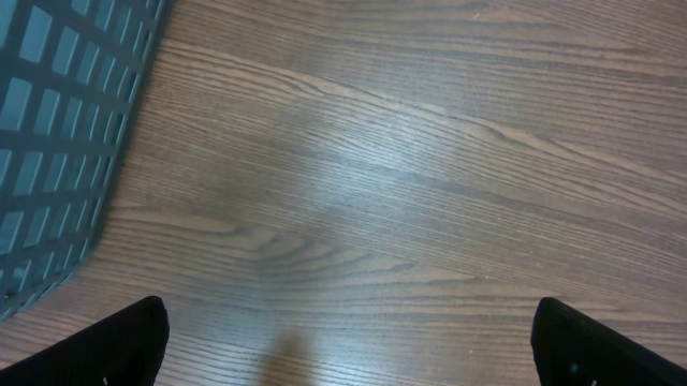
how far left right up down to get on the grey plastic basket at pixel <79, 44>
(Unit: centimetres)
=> Left by 15.4 centimetres, up by 6.2 centimetres.
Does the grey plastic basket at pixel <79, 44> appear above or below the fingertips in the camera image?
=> Above.
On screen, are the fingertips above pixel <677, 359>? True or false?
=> True.
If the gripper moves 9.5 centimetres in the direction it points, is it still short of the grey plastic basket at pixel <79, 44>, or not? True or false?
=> True.
